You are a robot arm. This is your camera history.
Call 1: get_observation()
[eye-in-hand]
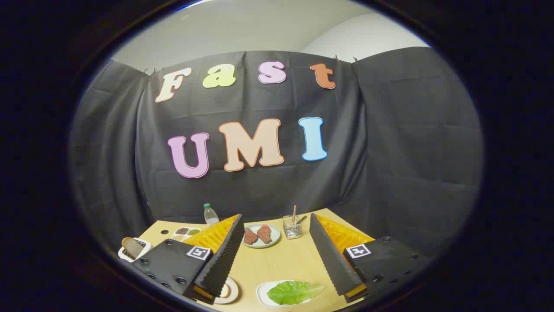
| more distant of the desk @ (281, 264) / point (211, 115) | point (211, 115) |
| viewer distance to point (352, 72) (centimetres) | 77 |
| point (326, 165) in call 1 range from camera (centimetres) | 86 |
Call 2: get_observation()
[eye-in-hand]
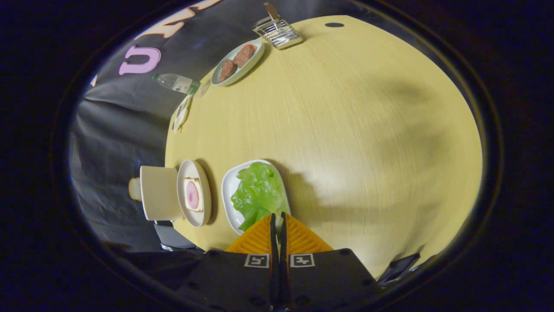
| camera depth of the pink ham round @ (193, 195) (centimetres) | 33 |
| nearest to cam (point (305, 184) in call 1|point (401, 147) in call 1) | point (401, 147) in call 1 |
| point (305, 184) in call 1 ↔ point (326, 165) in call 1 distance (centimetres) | 19 |
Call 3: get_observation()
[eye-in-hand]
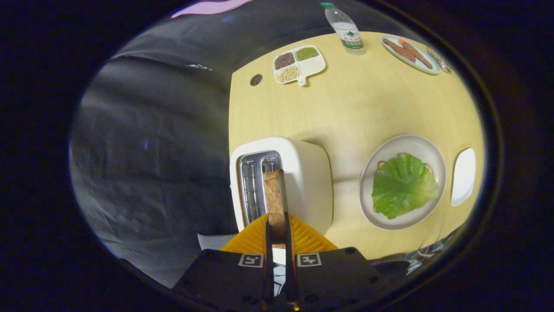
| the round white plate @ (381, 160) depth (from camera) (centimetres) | 22 |
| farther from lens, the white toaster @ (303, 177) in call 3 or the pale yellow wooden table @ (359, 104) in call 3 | pale yellow wooden table |
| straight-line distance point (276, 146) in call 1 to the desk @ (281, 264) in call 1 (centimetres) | 68 |
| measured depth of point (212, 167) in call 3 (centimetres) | 63 |
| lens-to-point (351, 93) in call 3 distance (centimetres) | 27 |
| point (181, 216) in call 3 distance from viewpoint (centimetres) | 49 |
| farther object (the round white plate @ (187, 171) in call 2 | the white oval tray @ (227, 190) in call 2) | round white plate |
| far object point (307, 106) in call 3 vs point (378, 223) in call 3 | point (307, 106) in call 3 |
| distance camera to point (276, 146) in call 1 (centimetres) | 82 |
